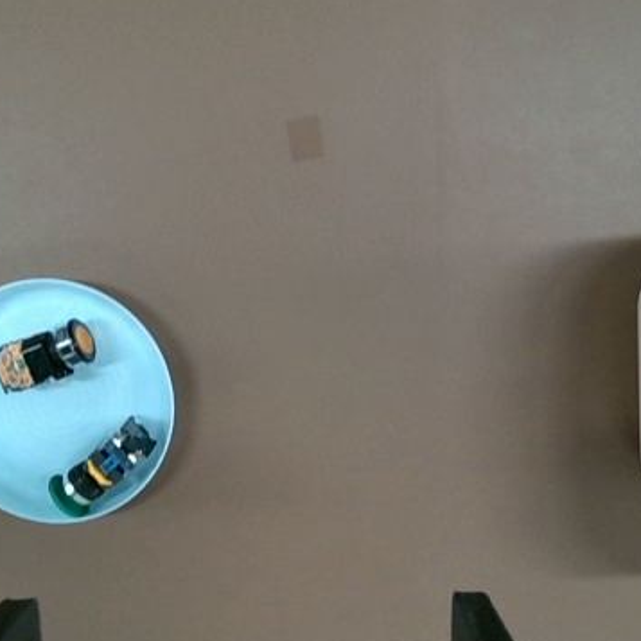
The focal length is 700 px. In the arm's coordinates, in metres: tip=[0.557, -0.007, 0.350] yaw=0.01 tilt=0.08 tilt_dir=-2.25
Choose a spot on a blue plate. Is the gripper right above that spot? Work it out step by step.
Blue plate: at (43, 446)
Where the gripper would land: (307, 355)
Gap right in the picture ≈ -0.204 m
Gap up in the picture ≈ -0.068 m
Picture right, in the arm's axes = (cos(yaw), sin(yaw)) = (cos(0.01), sin(0.01)) = (1.000, 0.010)
Picture up, in the arm's axes = (-sin(yaw), cos(yaw)) = (-0.010, 1.000)
Move = gap right · picture right + gap up · picture up = -0.204 · (1.000, 0.010) + (-0.068) · (-0.010, 1.000) = (-0.203, -0.070) m
Goal = tip + move = (0.557, -0.007) + (-0.203, -0.070) = (0.354, -0.077) m
Length of the move = √((-0.203)² + (-0.070)²) = 0.215 m
Lined up (within 0.02 m)? 0.215 ≥ 0.02, so no
